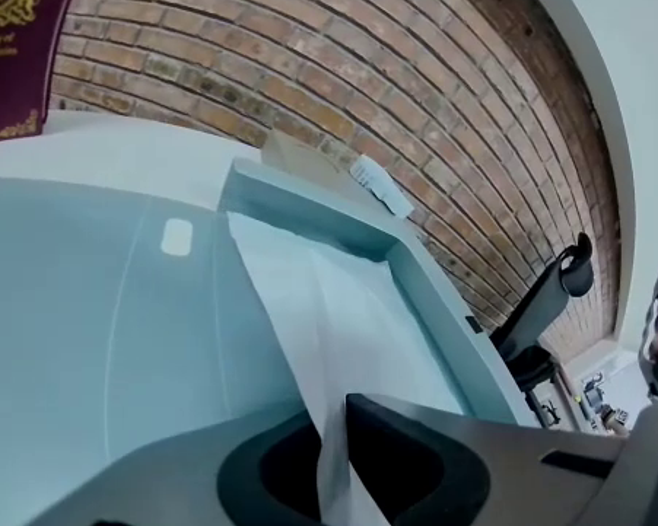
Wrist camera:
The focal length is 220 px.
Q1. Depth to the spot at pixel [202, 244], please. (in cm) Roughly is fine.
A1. Around 15 cm.

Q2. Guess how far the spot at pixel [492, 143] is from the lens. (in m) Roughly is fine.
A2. Around 0.46 m.

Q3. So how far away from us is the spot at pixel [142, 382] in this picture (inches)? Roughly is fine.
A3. Around 3 in.

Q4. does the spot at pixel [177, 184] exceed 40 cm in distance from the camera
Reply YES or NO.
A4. NO.

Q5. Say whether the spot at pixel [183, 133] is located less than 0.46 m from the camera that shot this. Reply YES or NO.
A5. YES.

